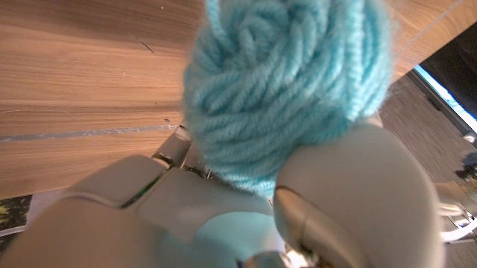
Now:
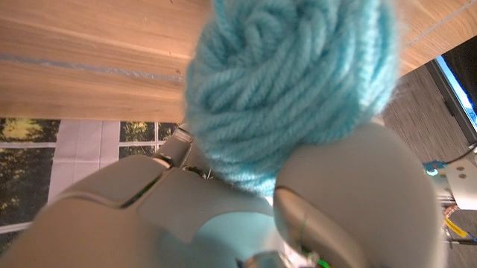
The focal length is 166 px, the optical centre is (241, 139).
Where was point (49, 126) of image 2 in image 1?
[17, 206]
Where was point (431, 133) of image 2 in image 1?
[423, 130]
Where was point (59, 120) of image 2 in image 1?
[30, 196]
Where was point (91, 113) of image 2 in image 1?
[69, 180]
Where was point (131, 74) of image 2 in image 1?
[113, 132]
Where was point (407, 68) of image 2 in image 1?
[395, 76]
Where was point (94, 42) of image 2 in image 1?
[65, 108]
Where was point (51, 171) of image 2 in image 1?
out of view
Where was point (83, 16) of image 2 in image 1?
[47, 82]
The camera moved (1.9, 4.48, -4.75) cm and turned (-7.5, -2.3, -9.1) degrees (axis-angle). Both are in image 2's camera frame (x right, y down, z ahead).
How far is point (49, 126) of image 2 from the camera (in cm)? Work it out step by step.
In image 1: (17, 206)
Lens distortion: small, but non-square pixels can throw off triangulation
Estimated depth ≈ 50.2 cm
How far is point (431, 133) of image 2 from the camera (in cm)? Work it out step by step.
In image 1: (423, 130)
Lens distortion: small
With the camera's turn undone = (423, 130) rotated by (7.5, 2.3, 9.1) degrees = (440, 138)
Disparity in x = 440 - 431 = 9 px, too small to triangulate
Estimated depth ≈ 137.9 cm
